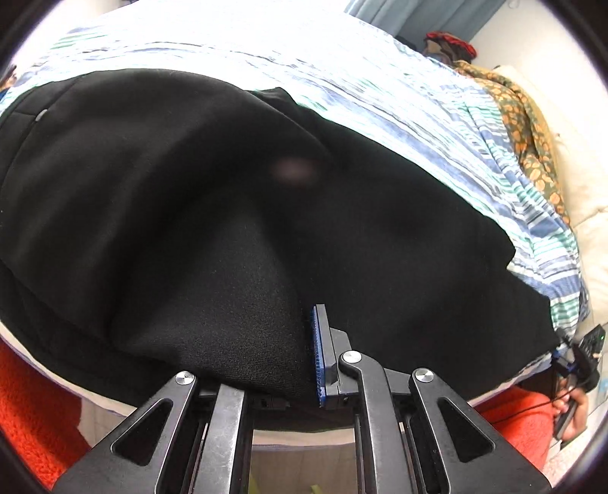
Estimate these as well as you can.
Give me the range from the camera to point x=332, y=197.
1) 17.0 cm 2) 5.3 cm 3) 7.9 cm 4) 11.5 cm
1)
Can you see whether point x=296, y=89 or point x=474, y=133 is farther from the camera?
1) point x=474, y=133 2) point x=296, y=89
1)
How far is point x=278, y=378 from where the picture was taken?
1) 33.2 cm 2) 15.5 cm 3) 71.3 cm 4) 7.2 cm
4)
What distance separates point x=442, y=142 from the camera?
1) 53.9 cm 2) 38.1 cm
2)
closest to cam between point x=451, y=350 and point x=445, y=144?
1) point x=451, y=350 2) point x=445, y=144
1)
Can you estimate how far point x=278, y=378 is from point x=445, y=144?
1) 111.5 cm 2) 51.7 cm 3) 76.0 cm
2)
